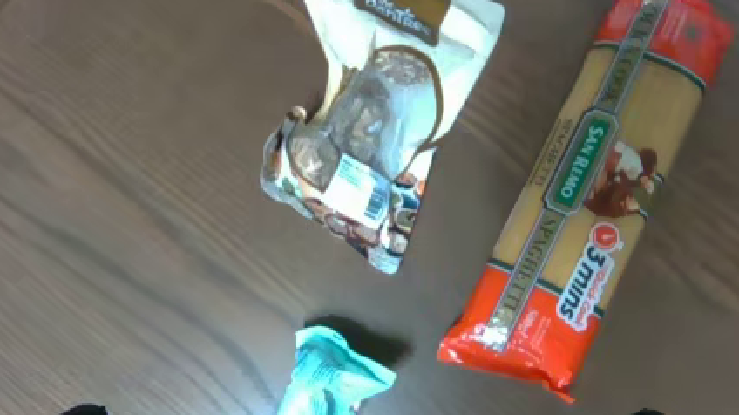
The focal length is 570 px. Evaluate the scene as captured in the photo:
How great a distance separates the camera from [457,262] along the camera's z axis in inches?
16.69

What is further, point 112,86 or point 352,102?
point 112,86

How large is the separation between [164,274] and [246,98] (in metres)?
0.154

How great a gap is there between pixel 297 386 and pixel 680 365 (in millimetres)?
272

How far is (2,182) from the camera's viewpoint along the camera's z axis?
464mm

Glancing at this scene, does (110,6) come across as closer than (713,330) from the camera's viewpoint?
No

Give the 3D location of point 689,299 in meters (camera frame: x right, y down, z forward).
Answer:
(0.231, 0.066, 0.406)

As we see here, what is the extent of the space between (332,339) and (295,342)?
0.041 m

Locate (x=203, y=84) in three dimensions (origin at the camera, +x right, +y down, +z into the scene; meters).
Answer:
(-0.136, -0.100, 0.466)

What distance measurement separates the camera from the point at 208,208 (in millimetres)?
446

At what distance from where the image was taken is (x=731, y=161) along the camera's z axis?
423 millimetres

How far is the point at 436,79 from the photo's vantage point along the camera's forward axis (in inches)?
17.27

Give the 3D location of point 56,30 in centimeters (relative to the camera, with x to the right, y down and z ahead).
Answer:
(-26.6, -15.0, 48.5)

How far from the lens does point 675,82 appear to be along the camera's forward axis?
1.329ft

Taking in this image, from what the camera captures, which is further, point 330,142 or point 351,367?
point 330,142

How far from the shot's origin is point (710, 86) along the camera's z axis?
1.428ft

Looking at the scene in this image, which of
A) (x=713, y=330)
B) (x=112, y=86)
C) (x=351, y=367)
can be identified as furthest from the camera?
(x=112, y=86)

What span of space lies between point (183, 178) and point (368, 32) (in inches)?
7.23

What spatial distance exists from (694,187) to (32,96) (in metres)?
0.533

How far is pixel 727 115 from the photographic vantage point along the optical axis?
0.430m

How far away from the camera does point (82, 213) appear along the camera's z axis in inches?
17.86

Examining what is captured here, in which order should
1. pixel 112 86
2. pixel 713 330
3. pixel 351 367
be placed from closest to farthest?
pixel 351 367 < pixel 713 330 < pixel 112 86

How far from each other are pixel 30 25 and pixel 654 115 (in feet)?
1.662
